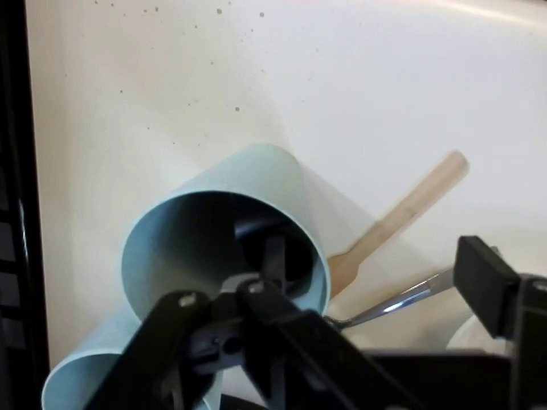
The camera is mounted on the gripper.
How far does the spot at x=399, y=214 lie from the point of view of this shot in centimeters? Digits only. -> 28.6
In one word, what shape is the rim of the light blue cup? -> round
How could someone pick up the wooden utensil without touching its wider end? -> hold it by its narrow handle
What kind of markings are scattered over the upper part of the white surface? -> small dark specks
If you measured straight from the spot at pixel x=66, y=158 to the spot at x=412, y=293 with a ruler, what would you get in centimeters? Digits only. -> 27.1
